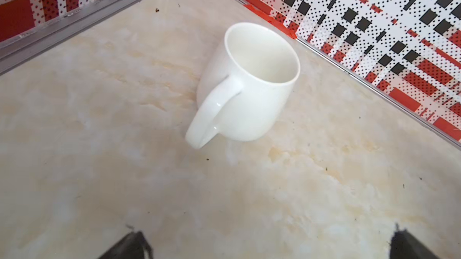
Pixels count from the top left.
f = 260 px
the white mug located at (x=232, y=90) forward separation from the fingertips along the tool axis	14 cm
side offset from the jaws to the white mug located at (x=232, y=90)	left by 3 cm
